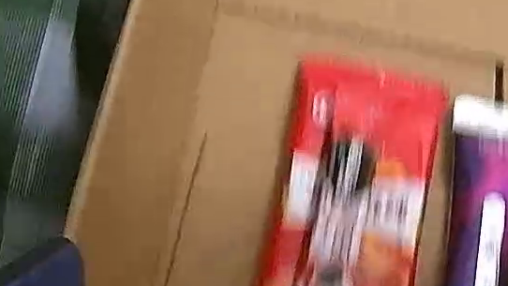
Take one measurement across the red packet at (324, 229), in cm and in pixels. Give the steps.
True size: about 5.6 cm
Edges: (274, 219), (416, 248)
Apparent size = sqrt((416 - 274)^2 + (248 - 219)^2) = 145 px
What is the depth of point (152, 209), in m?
0.233
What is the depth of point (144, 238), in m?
0.227
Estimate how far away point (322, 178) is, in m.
0.267
